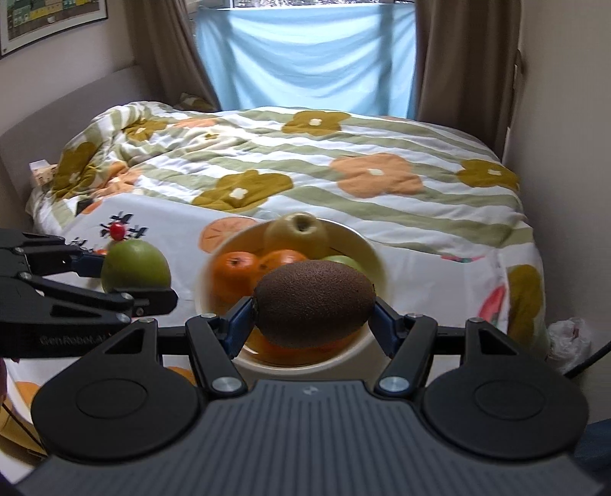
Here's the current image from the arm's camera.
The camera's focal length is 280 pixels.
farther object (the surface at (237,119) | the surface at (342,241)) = The surface at (237,119)
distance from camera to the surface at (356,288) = 0.125 m
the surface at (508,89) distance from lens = 0.921 m
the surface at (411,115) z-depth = 1.357 m
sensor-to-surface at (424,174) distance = 0.830 m
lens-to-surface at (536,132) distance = 0.785 m
